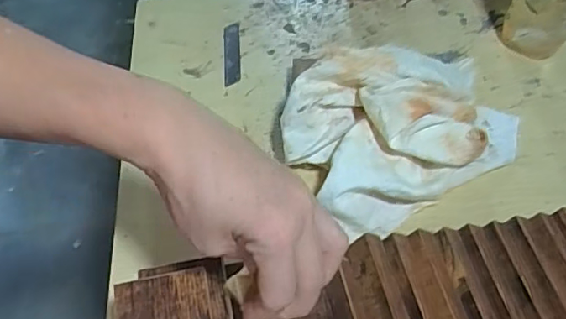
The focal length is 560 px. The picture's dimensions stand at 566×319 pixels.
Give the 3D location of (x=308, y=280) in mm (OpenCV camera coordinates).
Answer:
(15, 71, 326)

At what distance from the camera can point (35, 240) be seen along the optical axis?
59.94 inches

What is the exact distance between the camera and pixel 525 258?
1.333 ft

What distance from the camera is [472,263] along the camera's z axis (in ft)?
1.32

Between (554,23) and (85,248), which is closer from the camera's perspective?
(554,23)

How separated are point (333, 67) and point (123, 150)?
0.824ft

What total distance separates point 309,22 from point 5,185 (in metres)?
1.25

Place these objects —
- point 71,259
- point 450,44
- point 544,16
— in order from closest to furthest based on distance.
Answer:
point 544,16, point 450,44, point 71,259

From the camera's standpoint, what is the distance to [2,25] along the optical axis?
314 mm

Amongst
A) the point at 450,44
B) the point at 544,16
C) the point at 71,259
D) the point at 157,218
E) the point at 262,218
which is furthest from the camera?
the point at 71,259

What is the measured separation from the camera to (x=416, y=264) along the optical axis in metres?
0.40

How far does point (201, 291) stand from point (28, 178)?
1380mm

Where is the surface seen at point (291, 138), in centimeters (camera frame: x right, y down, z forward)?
(0.8, -1.9, 49.5)

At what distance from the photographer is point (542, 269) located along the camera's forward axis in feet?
1.31

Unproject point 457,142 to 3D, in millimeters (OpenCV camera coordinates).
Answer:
(151, -15, 483)

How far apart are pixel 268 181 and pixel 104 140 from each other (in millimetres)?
92

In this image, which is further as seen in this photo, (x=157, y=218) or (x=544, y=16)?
(x=544, y=16)

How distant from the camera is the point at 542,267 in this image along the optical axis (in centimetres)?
40.0

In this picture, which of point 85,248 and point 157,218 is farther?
point 85,248

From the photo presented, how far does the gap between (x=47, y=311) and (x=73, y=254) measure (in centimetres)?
15.4

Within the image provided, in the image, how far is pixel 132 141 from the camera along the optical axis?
0.985ft

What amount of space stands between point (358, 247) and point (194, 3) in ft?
1.30

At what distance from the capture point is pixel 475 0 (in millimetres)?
674
